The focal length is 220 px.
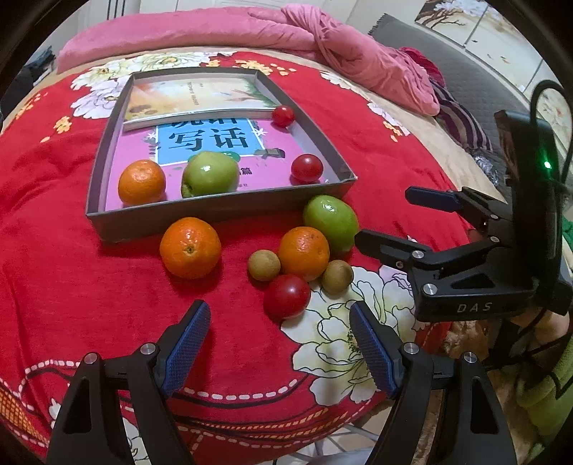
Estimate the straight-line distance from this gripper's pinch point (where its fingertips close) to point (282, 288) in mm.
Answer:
12

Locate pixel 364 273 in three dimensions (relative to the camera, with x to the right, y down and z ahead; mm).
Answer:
(75, 26, 189)

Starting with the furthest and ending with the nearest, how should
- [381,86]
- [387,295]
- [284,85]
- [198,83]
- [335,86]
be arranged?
[381,86]
[335,86]
[284,85]
[198,83]
[387,295]

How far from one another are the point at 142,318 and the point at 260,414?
0.101m

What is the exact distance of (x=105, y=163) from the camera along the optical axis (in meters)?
0.140

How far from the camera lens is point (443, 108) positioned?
73.7 cm

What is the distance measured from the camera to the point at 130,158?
16.6 centimetres

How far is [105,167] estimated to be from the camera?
0.141 metres

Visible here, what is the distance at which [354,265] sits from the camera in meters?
0.190

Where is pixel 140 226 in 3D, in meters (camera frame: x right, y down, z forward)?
(-0.098, -0.012, 0.130)

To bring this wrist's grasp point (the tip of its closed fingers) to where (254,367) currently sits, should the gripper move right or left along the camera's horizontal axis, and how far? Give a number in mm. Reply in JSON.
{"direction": "left", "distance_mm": 18}

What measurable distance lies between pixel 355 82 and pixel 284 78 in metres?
0.380

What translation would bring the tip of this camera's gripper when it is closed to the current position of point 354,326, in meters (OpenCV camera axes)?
(0.039, 0.009, -0.023)

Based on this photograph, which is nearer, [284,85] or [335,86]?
[284,85]

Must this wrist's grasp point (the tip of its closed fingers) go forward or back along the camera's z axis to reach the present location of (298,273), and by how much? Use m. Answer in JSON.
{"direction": "forward", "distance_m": 0.025}

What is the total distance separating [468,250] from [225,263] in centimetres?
15.9

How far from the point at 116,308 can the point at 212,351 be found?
71mm

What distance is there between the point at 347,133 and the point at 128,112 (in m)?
0.315

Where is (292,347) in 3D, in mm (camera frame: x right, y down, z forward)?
(7, 72, 142)

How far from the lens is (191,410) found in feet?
0.335

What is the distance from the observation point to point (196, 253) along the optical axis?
4.81 inches

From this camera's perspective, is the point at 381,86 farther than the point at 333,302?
Yes

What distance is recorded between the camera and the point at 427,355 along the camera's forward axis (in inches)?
2.61

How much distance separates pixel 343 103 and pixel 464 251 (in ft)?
1.262

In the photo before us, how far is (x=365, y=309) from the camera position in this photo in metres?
0.104

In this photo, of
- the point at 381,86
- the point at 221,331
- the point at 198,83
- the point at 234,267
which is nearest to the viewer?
the point at 221,331

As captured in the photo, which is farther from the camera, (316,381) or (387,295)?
(387,295)
